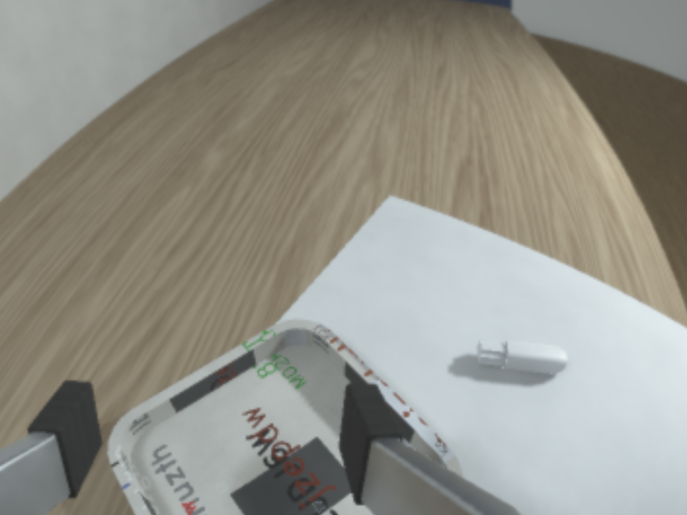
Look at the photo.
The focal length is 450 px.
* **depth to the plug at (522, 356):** 0.239 metres
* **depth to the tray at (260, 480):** 0.191 metres
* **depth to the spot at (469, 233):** 0.341 metres
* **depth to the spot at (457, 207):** 0.366 metres
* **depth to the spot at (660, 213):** 1.615 metres
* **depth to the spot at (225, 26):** 0.911 metres
